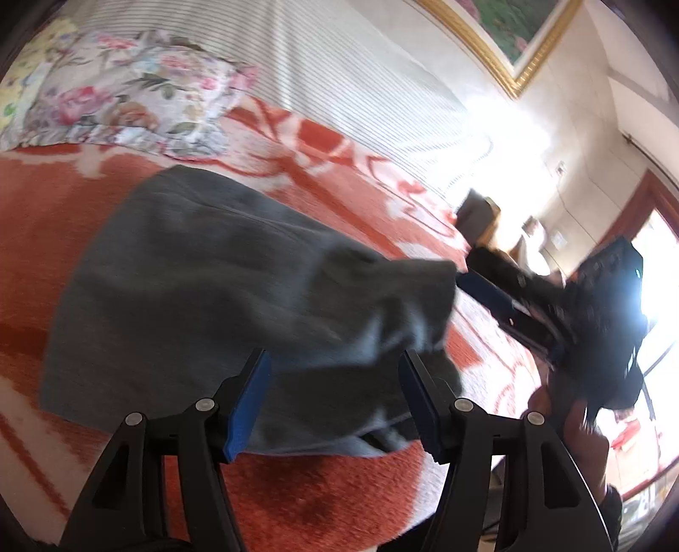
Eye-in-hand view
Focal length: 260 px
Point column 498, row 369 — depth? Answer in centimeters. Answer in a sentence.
It's roughly 37.1cm from the lens.
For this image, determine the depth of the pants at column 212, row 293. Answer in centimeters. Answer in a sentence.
The pants at column 212, row 293 sits about 15.3cm away.
